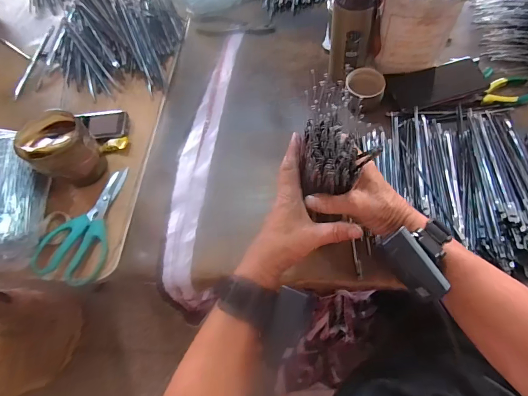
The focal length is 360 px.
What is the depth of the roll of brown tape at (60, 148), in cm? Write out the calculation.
Edges: (38, 118), (88, 185)
Physical size ~ 13.0 cm
Size in the image = sqrt((88 - 38)**2 + (185 - 118)**2) = 84 px
Depth = focal length * physical size / size in the image = 360 * 13.0 / 84 = 55.7 cm
